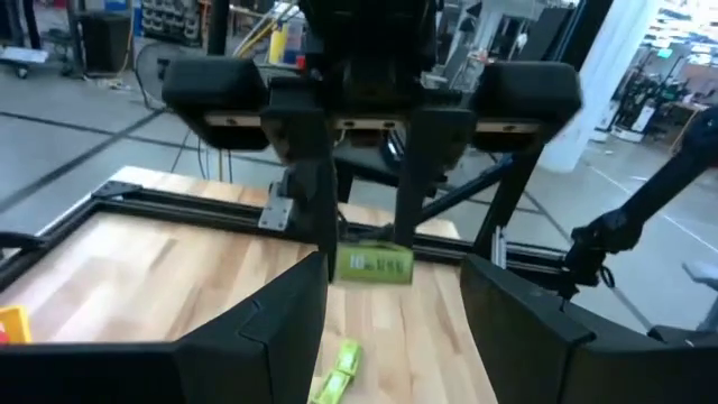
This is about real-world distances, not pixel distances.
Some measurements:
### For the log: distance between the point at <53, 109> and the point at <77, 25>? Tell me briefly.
approx 1.08 m

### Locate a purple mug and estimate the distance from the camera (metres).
No purple mug in view, so I can't say.

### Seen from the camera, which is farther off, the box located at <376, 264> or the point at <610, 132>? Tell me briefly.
Probably the point at <610, 132>.

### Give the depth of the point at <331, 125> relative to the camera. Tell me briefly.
Approximately 0.17 m.

